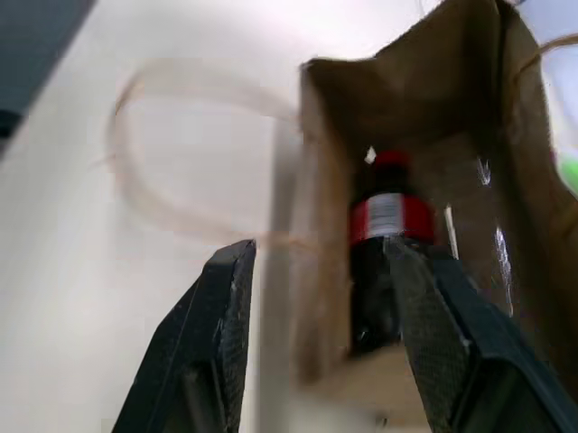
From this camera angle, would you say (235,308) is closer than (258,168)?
Yes

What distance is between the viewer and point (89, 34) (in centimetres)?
23.4

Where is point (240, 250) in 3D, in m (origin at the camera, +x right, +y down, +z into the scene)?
(-0.010, 0.008, 0.083)

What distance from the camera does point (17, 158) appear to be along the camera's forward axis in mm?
181

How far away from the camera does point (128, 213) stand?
0.631ft

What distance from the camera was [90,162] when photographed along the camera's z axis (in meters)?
0.195

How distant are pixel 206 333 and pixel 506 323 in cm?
5.2

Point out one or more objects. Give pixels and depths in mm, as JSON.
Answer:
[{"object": "bottle", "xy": [383, 221], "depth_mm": 203}]

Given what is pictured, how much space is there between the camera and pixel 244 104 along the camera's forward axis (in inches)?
10.64

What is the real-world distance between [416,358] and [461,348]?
2.0 cm

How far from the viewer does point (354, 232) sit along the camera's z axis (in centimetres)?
20.8

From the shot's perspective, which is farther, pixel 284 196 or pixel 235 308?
pixel 284 196

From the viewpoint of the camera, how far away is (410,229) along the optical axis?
8.06 inches

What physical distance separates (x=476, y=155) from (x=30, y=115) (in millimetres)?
267

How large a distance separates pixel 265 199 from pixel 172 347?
18.2 cm

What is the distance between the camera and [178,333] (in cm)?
6.3

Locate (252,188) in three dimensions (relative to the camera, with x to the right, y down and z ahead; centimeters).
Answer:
(-2.1, -1.9, 23.9)

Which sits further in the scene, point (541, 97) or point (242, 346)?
point (541, 97)
